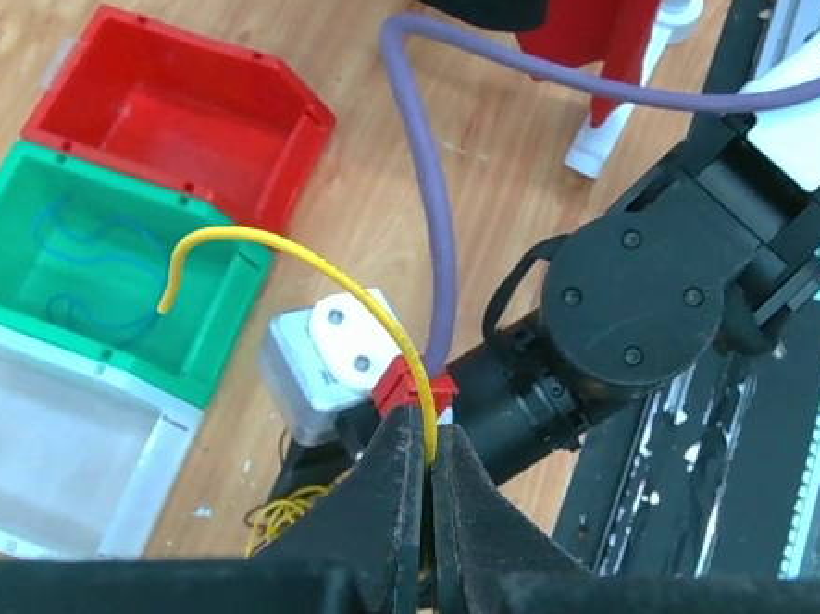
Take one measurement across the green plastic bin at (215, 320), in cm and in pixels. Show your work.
Physical size ≈ 12.0 cm
Edge pixels: (70, 351), (139, 181)
Apparent size = √((139 − 70)² + (351 − 181)²) = 183 px
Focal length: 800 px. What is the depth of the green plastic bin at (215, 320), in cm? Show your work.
Depth = focal length × physical size ÷ apparent size = 800 × 12.0 ÷ 183 = 52.5 cm
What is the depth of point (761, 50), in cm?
69.1
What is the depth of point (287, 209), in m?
0.580
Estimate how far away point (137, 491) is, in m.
0.501
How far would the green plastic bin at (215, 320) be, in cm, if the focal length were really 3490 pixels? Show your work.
Depth = focal length × physical size ÷ apparent size = 3490 × 12.0 ÷ 183 = 228.9 cm
